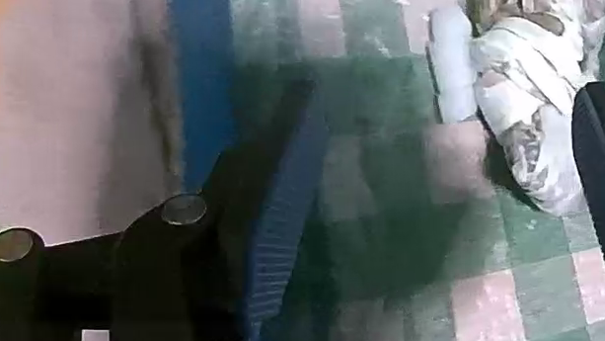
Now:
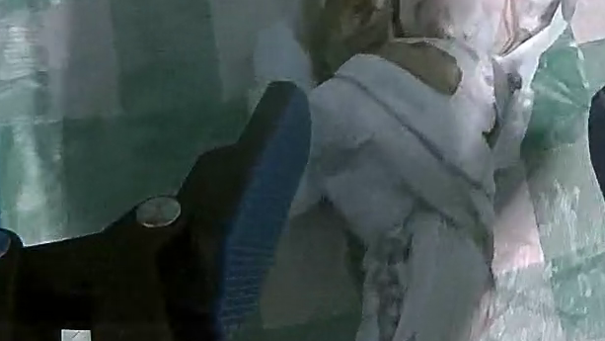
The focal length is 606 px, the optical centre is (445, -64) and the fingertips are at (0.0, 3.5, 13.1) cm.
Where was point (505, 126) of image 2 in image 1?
[588, 67]
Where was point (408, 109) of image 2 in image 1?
[539, 42]
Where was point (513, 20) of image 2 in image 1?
[589, 8]
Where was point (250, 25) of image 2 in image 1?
[428, 7]
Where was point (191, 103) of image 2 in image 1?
[393, 54]
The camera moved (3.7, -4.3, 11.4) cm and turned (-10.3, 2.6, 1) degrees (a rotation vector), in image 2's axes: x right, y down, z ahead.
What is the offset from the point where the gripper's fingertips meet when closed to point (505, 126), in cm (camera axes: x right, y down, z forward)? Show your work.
Same point in image 1: (588, 67)
Lens distortion: small
Corrected for the turn = (588, 67) rotated by (10.3, -2.6, -1) degrees = (558, -47)
Disparity in y = -47 − 126 = -173 px
Pixels from centre = -47 − (-64) = 17 px
Depth = (focal length × move down − pixels from centre × move ahead) ÷ disparity = (606 × (-4.3) − 17 × 11.4) ÷ (-173) = (-2605.8 − 193.8) ÷ (-173) = -2799.6 ÷ (-173) = 16.2 cm
Right of the camera ≈ 1.7 cm
Down from the camera ≈ 5.3 cm
From the fingertips = (right, down, depth) − fingertips = (1.7, 5.3, 16.2) − (0.0, 3.5, 13.1) = (1.7, 1.8, 3.1) cm
Between the fingers? no
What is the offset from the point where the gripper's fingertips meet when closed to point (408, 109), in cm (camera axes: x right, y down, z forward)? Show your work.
Same point in image 1: (539, 42)
Lens distortion: small
Corrected for the turn = (539, 42) rotated by (10.3, -2.6, -1) degrees = (511, -70)
Disparity in y = -70 − 109 = -179 px
Pixels from centre = -70 − (-64) = -6 px
Depth = (focal length × move down − pixels from centre × move ahead) ÷ disparity = (606 × (-4.3) − (-6) × 11.4) ÷ (-179) = (-2605.8 − (-68.4)) ÷ (-179) = -2537.4 ÷ (-179) = 14.2 cm
Right of the camera = (x − centre x) × depth ÷ focal length = (408 − 445) × 14.2 ÷ 606 = -0.9 cm
Down from the camera = (y − centre y) × depth ÷ focal length = (109 − (-64)) × 14.2 ÷ 606 = 4.1 cm
From the fingertips = (right, down, depth) − fingertips = (-0.9, 4.1, 14.2) − (0.0, 3.5, 13.1) = (-0.9, 0.6, 1.1) cm
Between the fingers? maybe
